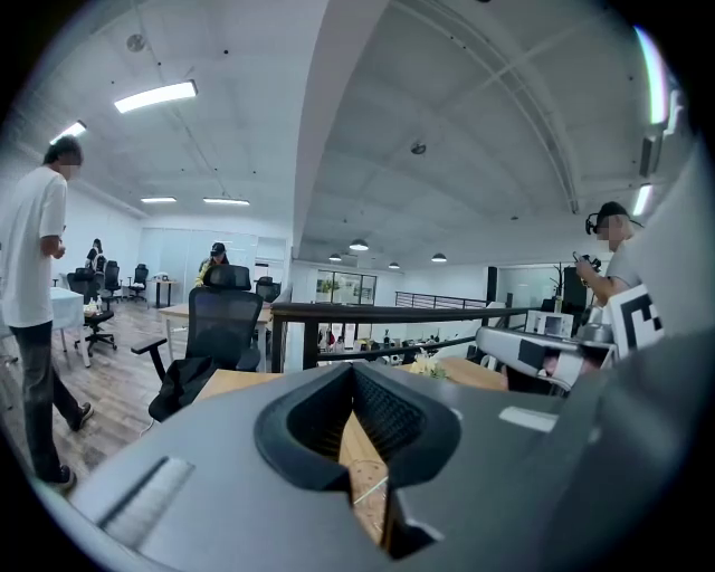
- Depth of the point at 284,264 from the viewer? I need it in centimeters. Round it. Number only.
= 501
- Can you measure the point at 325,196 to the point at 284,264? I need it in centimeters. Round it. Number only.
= 240
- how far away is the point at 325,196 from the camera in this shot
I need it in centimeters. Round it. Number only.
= 440
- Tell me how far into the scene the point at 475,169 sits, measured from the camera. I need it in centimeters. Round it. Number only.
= 260
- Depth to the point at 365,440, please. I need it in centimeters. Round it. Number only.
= 32
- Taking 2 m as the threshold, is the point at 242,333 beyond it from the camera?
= nope
